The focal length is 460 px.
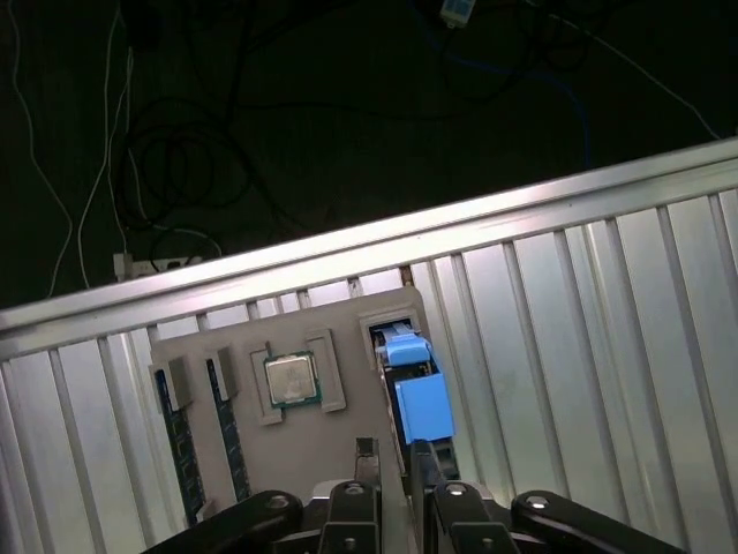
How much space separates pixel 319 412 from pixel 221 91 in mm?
1083

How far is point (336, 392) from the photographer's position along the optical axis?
1.076ft

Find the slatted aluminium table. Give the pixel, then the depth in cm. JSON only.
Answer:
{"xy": [577, 347], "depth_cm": 34.4}

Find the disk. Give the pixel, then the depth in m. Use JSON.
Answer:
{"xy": [421, 398], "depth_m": 0.190}

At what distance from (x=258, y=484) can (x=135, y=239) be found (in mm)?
1034

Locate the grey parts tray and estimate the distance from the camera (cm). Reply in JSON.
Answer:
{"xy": [324, 443], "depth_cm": 33.8}

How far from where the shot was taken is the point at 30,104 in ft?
3.927

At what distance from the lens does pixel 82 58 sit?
1.189 meters

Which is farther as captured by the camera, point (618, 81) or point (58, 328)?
point (618, 81)

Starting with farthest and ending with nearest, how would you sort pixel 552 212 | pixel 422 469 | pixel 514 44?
pixel 514 44 → pixel 552 212 → pixel 422 469

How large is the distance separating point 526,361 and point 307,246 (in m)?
0.187

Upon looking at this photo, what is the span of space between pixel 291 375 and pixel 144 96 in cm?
115.1

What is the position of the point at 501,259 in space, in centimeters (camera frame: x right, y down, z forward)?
(10.0, -1.8, 34.4)

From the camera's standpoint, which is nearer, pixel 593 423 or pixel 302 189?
pixel 593 423

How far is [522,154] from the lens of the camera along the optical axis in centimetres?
117.2

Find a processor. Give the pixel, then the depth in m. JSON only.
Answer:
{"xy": [290, 379], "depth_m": 0.326}

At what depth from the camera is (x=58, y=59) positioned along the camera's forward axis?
1.192 meters

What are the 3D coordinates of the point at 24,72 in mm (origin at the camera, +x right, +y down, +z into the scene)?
(-913, -559, 1197)

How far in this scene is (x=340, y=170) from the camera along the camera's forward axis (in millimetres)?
1174

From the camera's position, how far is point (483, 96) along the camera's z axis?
1.169 metres

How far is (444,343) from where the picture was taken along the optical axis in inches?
13.54
